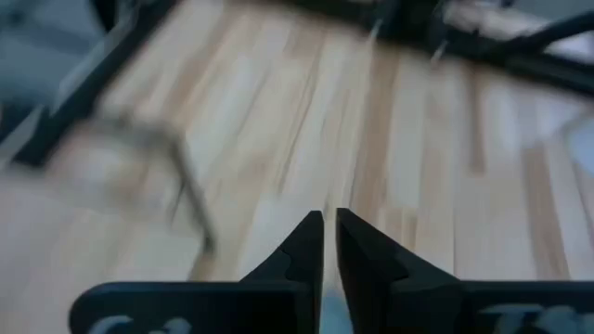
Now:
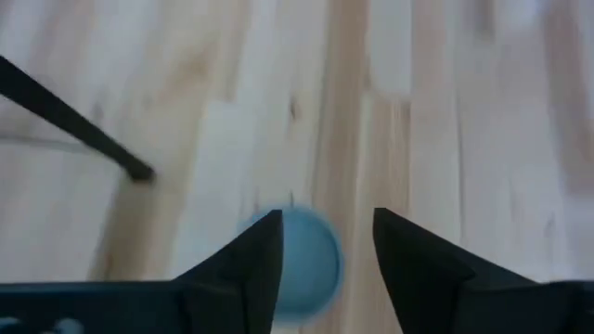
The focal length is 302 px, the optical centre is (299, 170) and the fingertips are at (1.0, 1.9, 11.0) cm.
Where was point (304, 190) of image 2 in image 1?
[331, 278]
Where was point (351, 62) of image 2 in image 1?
[373, 180]
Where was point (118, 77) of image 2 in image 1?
[202, 162]
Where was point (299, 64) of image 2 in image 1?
[333, 176]
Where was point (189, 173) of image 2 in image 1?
[242, 248]
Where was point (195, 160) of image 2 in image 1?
[248, 238]
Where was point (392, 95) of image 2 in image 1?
[403, 207]
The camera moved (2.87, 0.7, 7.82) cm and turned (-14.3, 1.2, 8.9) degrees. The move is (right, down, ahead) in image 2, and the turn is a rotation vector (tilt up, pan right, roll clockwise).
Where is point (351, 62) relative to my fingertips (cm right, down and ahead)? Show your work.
Match in image 1: (373, 180)
Lens distortion: small
Without the rotation = (373, 180) rotated by (14.3, -1.2, -8.9) degrees = (363, 92)
Disparity in y = 92 - 62 = 30 px
Pixels from centre = 92 - 170 = -78 px
Depth = (focal length * move down - pixels from centre * move ahead) / disparity = (302 * 0.7 - (-78) * 7.82) / 30 = (211.4 - (-609.96)) / 30 = 821.36 / 30 = 27.4 cm
Right of the camera = (x - centre x) * depth / focal length = (351 - 299) * 27.4 / 302 = 4.7 cm
Down from the camera = (y - centre y) * depth / focal length = (62 - 170) * 27.4 / 302 = -9.8 cm
Offset = (right, down, depth) - fingertips = (4.7, -9.8, 27.4) - (1.0, 1.9, 11.0) = (3.7, -11.7, 16.4) cm
Between the fingers? no
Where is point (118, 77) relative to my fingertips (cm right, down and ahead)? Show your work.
Match in image 1: (202, 162)
Lens distortion: small
Without the rotation = (202, 162) rotated by (14.3, -1.2, -8.9) degrees = (186, 101)
Disparity in x = 186 - 118 = 68 px
Pixels from centre = 186 - 299 = -113 px
Depth = (focal length * move right - pixels from centre * move ahead) / disparity = (302 * 2.87 - (-113) * 7.82) / 68 = (866.74 - (-883.66)) / 68 = 1750.4 / 68 = 25.7 cm
Right of the camera ~ -15.6 cm
Down from the camera ~ -8.0 cm
Offset = (right, down, depth) - fingertips = (-15.6, -8.0, 25.7) - (1.0, 1.9, 11.0) = (-16.6, -9.9, 14.7) cm
Between the fingers? no
